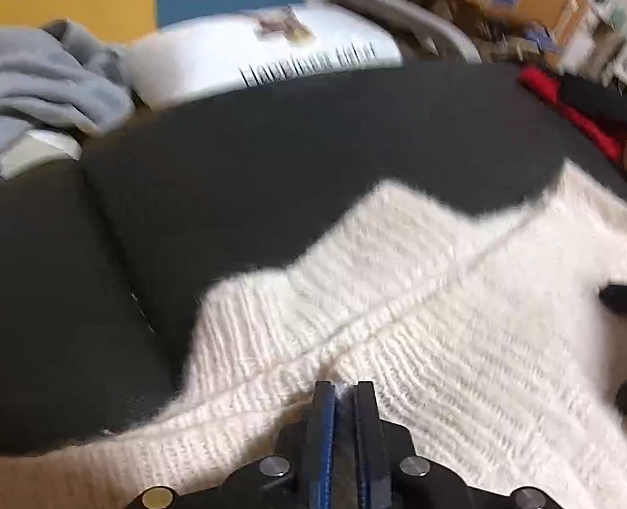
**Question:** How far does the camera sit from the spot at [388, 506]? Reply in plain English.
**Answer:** From where the picture was taken, the spot at [388, 506] is about 2.5 inches away.

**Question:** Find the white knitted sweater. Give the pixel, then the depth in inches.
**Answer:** [442, 306], 5.8 inches

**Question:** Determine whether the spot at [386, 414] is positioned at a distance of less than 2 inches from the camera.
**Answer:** no

